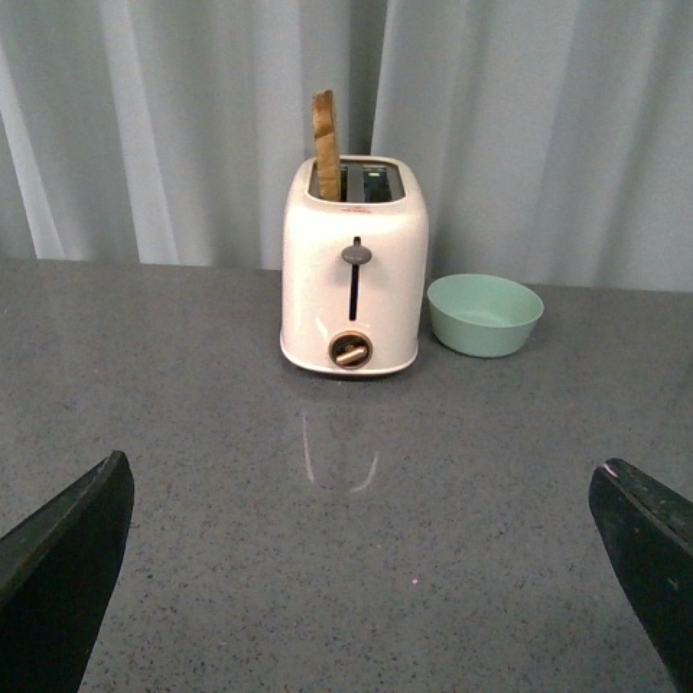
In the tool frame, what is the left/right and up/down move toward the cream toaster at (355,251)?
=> Right by 3.2 centimeters, then down by 9.0 centimeters.
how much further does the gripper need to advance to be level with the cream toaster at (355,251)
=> 36.2 centimeters.
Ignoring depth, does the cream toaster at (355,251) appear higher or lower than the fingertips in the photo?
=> Higher.
